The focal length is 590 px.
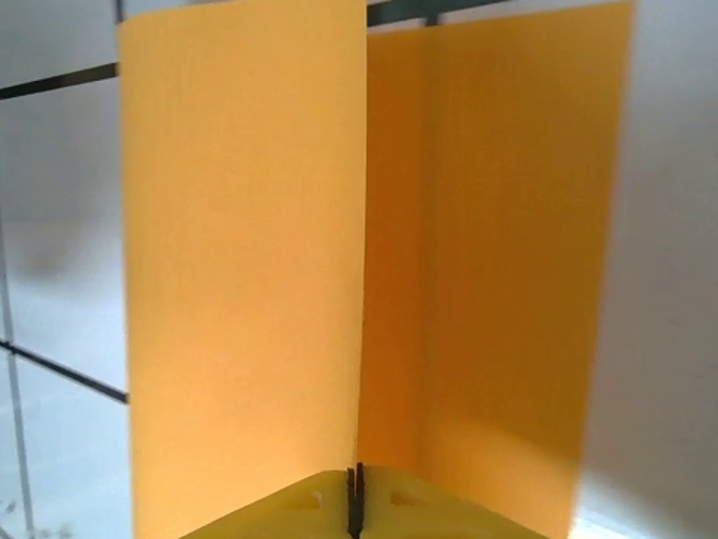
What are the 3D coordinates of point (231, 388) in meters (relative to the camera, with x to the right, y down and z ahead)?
(-0.031, 0.029, 0.141)

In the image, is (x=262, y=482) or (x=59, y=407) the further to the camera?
(x=59, y=407)

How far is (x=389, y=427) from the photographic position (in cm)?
12.1

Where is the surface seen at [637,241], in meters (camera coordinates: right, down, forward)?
(0.041, -0.004, 0.088)

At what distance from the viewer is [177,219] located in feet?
0.470

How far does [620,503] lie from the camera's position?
0.094m

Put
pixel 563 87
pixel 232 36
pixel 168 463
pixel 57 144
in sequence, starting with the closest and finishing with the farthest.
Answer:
1. pixel 563 87
2. pixel 232 36
3. pixel 168 463
4. pixel 57 144

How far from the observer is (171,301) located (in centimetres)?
14.8

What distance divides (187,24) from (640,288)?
109mm

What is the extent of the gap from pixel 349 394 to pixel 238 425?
3.6cm

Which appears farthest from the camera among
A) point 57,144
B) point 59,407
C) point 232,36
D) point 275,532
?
point 59,407

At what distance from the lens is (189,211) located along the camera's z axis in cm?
14.1

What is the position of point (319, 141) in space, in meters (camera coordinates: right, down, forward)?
(-0.008, -0.025, 0.118)

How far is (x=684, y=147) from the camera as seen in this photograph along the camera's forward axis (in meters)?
0.083

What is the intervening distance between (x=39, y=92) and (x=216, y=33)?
102mm

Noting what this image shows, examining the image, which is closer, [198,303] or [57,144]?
[198,303]

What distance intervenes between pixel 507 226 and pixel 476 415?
0.035 meters

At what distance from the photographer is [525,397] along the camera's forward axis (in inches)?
4.01

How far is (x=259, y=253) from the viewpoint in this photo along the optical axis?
0.131 meters

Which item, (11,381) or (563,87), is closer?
(563,87)

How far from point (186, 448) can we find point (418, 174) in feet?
0.318

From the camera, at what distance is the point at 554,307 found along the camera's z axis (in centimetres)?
9.7

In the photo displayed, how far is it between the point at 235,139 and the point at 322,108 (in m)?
0.024
